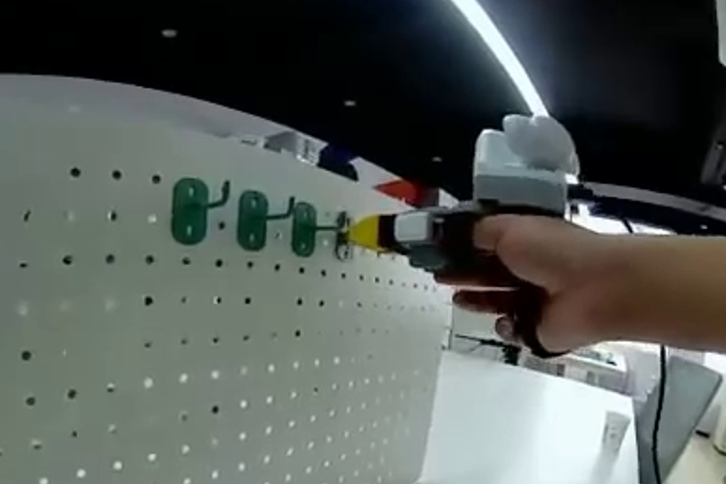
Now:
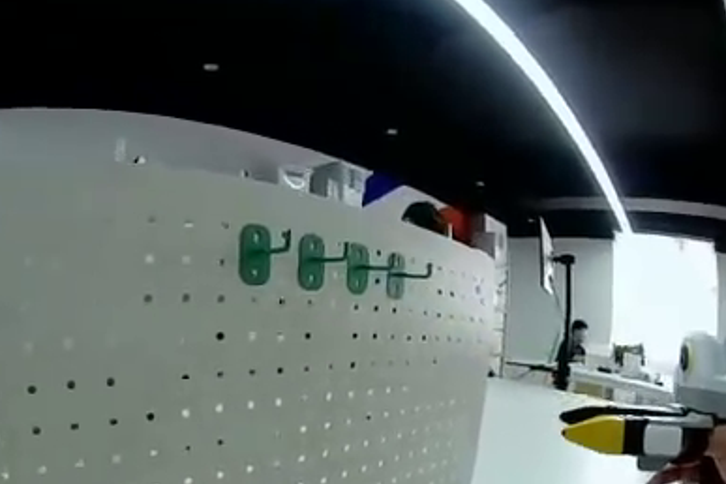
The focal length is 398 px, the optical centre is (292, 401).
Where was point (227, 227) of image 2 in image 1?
[160, 181]
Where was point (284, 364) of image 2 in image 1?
[223, 333]
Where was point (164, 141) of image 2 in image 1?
[117, 108]
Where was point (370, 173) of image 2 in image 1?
[325, 144]
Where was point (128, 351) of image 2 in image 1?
[48, 320]
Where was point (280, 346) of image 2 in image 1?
[218, 312]
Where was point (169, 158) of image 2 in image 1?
[121, 125]
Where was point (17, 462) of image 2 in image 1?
out of view
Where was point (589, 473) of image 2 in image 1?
[540, 449]
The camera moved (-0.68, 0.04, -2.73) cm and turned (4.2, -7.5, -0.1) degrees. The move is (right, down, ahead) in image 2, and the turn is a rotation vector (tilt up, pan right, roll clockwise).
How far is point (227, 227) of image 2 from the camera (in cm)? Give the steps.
Match in image 1: (160, 181)
Lens distortion: too large to triangulate
Depth ~ 25.6 cm
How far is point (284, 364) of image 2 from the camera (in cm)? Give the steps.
Match in image 1: (223, 333)
Lens distortion: small
Without the rotation = (223, 333) rotated by (-4.2, 7.5, 0.1) degrees = (276, 363)
Disparity in x = 276 - 284 = -8 px, too small to triangulate
Depth ~ 30.8 cm
